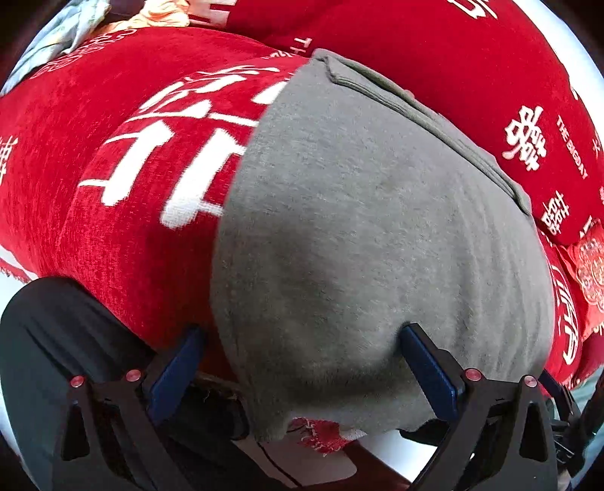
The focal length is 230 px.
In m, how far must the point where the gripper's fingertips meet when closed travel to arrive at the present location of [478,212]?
0.15

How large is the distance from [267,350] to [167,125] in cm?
13.1

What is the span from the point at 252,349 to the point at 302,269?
0.04 metres

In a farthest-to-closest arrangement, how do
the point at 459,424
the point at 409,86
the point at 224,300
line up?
1. the point at 409,86
2. the point at 224,300
3. the point at 459,424

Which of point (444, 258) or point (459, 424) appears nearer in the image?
point (459, 424)

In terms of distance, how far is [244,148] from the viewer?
0.340 ft

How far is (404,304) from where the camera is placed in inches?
4.01

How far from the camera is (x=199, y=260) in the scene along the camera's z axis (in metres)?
0.09

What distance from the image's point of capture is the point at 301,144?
0.11 m

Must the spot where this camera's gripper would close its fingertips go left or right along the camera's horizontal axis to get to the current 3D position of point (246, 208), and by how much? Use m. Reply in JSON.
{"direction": "left", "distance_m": 0.023}

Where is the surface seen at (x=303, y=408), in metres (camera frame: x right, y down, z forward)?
(-0.001, 0.071, 0.094)

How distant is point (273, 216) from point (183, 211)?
0.04 metres

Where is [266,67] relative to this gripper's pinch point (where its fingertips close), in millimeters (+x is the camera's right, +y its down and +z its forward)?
(-36, -219, 37)

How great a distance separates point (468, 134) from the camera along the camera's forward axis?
39.6cm

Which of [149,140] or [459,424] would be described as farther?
[149,140]

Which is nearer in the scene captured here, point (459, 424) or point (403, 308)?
point (459, 424)

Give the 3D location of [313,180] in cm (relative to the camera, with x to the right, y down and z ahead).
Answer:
(0.4, -3.5, 10.2)

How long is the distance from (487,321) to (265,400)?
14.0cm

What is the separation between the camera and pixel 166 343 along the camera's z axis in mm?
96

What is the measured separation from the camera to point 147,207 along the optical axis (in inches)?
3.49

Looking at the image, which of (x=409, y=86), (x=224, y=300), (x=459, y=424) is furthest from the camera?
(x=409, y=86)

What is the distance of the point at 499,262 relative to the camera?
0.13 meters

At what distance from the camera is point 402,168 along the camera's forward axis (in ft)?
0.41

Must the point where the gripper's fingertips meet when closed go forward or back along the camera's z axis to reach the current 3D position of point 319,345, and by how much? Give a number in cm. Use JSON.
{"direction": "back", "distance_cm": 3.9}

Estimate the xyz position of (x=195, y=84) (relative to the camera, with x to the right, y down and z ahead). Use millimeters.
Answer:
(-85, -136, 130)

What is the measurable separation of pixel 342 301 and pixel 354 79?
192 millimetres

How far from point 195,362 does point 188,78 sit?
219 millimetres
